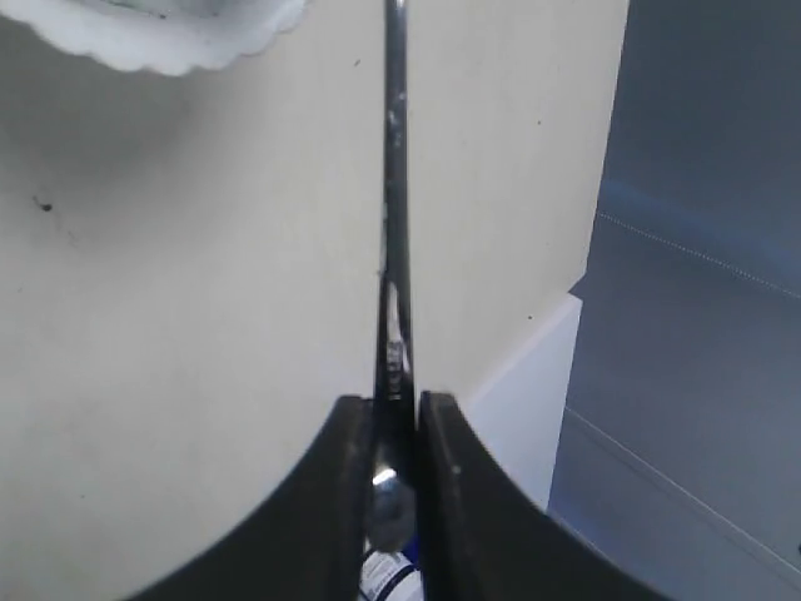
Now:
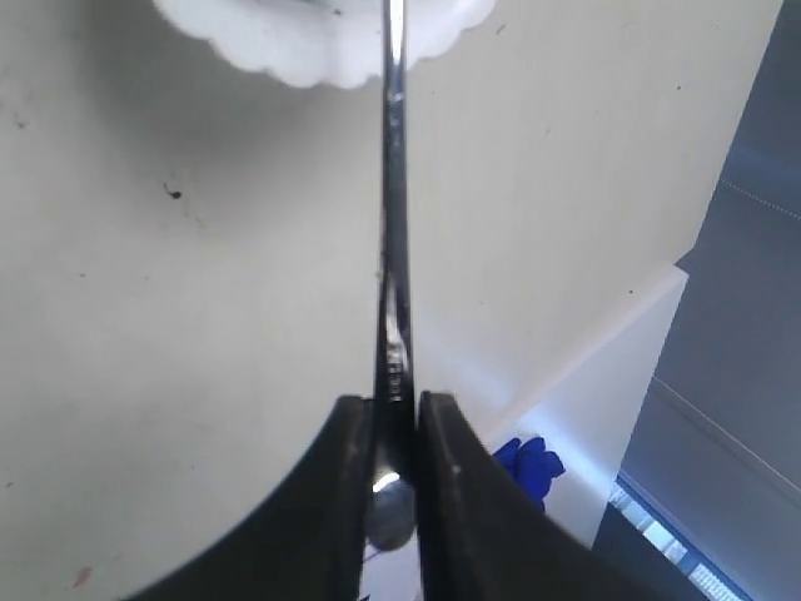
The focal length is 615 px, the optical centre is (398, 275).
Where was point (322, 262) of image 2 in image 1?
[207, 280]
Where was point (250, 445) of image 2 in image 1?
[144, 475]
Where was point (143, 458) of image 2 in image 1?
[25, 489]
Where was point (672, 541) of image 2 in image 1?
hidden
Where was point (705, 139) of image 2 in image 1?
[576, 171]
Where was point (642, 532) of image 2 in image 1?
hidden
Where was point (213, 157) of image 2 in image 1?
[83, 171]
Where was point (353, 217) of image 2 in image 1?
[236, 235]
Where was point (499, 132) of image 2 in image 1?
[376, 157]
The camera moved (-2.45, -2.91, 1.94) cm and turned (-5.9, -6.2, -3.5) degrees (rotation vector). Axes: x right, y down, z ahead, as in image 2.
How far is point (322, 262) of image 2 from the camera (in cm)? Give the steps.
Match in image 1: (207, 280)
Lens distortion: small
With the camera's turn undone = (207, 280) rotated by (5.9, 6.2, 3.5) degrees = (279, 208)
Parallax in y = 208 - 262 = -54 px
Pixels from centre = 208 - 275 = -67 px
Depth = (focal length * move down - pixels from centre * move ahead) / parallax = (615 * (-2.91) - (-67) * 1.94) / (-54) = (-1789.65 - (-129.98)) / (-54) = -1659.67 / (-54) = 30.7 cm
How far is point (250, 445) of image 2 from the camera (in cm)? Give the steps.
Match in image 1: (144, 475)
Lens distortion: small
With the camera's turn undone = (144, 475) rotated by (5.9, 6.2, 3.5) degrees = (215, 388)
Parallax in y = 388 - 445 = -57 px
Pixels from centre = 388 - 275 = 113 px
Depth = (focal length * move down - pixels from centre * move ahead) / parallax = (615 * (-2.91) - 113 * 1.94) / (-57) = (-1789.65 - 219.22) / (-57) = -2008.87 / (-57) = 35.2 cm
